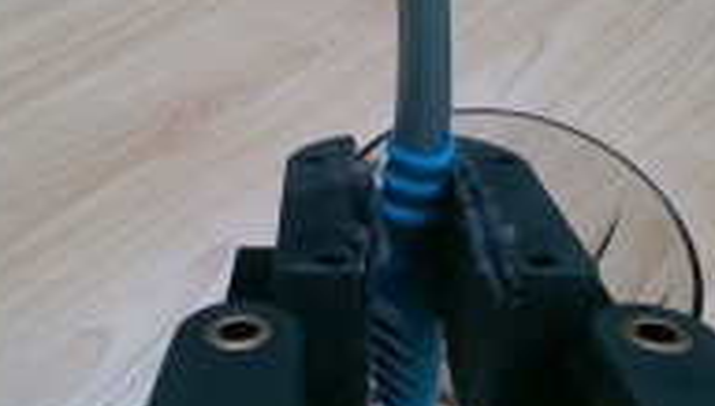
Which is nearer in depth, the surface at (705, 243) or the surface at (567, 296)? The surface at (567, 296)
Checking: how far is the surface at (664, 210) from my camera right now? ~17.9 cm
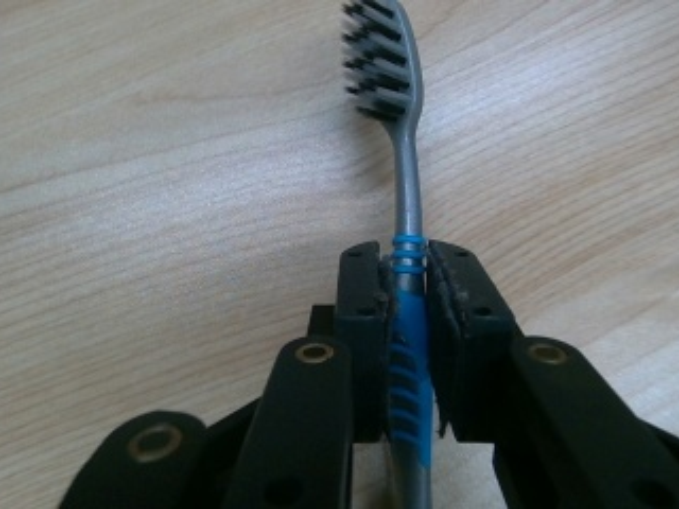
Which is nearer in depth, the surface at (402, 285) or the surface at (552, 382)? The surface at (552, 382)
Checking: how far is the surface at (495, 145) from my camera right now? ~12.5 cm
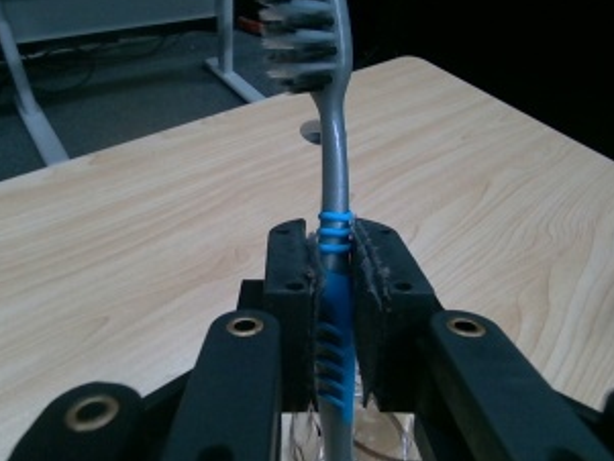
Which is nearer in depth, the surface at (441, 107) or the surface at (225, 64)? The surface at (441, 107)
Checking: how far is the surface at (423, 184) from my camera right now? ~43.2 cm
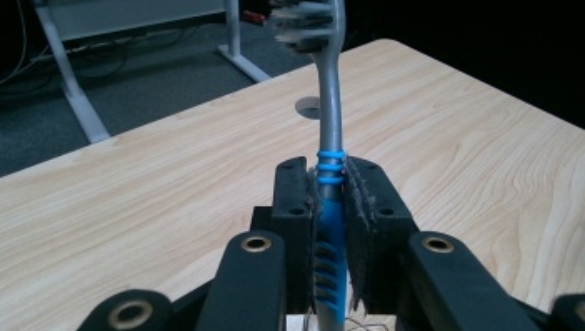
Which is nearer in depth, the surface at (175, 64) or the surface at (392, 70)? The surface at (392, 70)
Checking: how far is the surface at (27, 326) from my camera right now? ~24.0 cm
